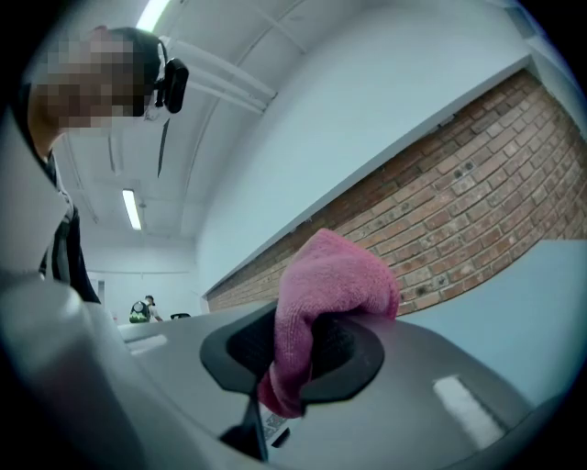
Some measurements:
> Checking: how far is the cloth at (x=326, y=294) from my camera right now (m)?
0.069 m
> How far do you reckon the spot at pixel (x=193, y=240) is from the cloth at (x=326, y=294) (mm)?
4642 mm
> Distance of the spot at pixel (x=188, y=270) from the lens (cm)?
311.4 cm
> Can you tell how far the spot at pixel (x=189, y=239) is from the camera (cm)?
348.1 cm
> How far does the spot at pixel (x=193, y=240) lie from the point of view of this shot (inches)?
139.3 in
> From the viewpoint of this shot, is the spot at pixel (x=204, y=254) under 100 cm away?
No
